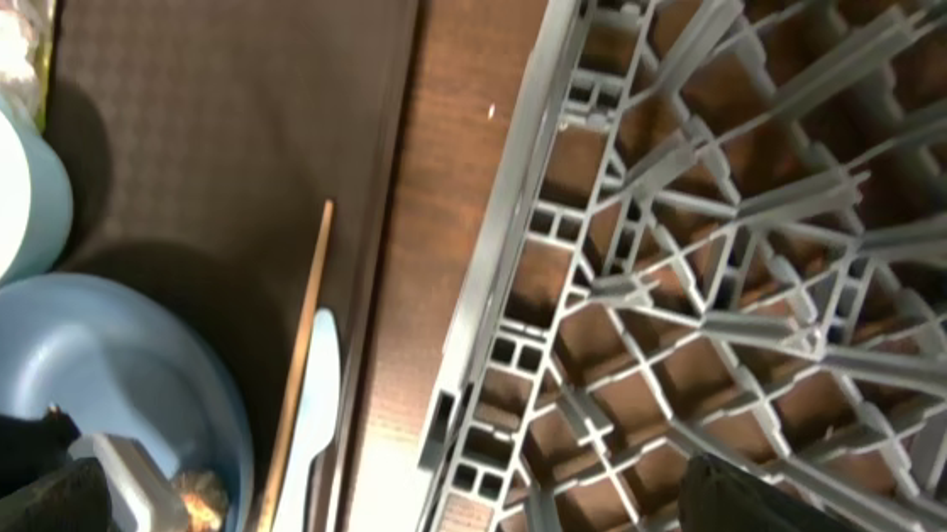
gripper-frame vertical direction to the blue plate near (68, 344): down
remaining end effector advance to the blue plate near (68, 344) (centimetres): 20.8
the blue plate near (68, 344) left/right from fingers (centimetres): left: 19.6
